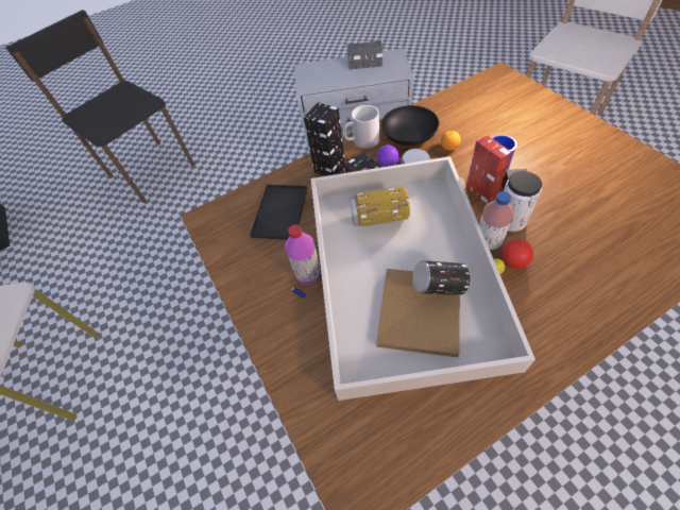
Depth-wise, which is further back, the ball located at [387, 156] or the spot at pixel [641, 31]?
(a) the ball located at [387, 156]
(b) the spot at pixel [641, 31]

b

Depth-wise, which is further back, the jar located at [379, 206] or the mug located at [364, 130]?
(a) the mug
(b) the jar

a

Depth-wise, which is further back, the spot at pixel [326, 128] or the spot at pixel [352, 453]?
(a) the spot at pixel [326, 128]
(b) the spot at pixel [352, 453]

a

